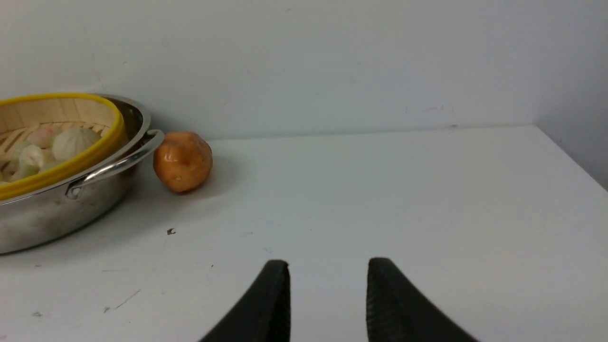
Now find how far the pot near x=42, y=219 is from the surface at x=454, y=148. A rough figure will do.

424mm

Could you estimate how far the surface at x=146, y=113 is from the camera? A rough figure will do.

483mm

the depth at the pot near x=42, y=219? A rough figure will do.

370mm

